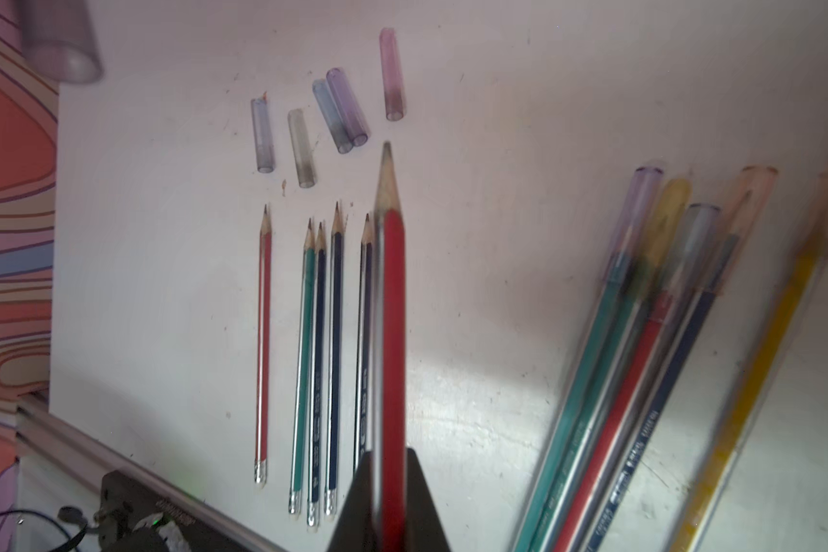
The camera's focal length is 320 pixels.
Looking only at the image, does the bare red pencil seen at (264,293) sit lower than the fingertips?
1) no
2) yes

1

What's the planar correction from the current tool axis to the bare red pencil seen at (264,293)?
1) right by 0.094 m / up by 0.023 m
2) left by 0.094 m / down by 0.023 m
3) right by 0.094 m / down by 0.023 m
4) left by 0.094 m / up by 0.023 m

2

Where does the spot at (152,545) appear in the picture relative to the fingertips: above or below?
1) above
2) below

2

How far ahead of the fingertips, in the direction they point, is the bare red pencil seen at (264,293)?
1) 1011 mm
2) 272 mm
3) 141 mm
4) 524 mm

3

